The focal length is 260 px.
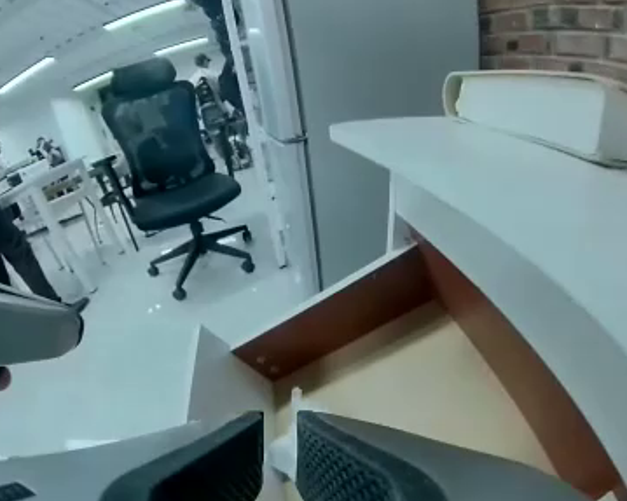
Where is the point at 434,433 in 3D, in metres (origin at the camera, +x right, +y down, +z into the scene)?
(0.127, 0.182, 0.221)

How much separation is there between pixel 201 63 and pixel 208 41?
3.868 ft

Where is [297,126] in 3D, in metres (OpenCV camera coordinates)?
(-0.031, -0.276, 0.568)

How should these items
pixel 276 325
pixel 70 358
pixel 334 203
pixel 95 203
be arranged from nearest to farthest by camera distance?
pixel 276 325 → pixel 334 203 → pixel 70 358 → pixel 95 203

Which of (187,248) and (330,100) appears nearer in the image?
(330,100)

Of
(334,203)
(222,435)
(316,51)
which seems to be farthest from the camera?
(334,203)

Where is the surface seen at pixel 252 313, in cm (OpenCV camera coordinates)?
(-26.1, 26.8, 108.6)

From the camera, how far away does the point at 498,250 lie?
5.67 inches

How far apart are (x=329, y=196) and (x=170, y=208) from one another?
2.534 feet

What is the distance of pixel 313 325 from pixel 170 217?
3.113 ft

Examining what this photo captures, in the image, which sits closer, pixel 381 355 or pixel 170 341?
pixel 381 355

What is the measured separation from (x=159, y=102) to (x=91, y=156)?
146.19 inches

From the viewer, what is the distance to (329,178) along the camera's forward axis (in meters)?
0.645

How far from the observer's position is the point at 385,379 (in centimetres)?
28.9

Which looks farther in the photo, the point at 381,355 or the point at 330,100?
the point at 330,100

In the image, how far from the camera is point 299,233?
0.702m

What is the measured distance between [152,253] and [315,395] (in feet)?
5.684

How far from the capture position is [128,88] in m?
1.073

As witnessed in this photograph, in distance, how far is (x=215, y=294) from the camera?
1.219 m

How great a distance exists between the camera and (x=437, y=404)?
0.243 metres

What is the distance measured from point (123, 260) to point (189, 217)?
1023 mm

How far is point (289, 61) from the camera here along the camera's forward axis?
498 millimetres

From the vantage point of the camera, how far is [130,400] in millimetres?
754
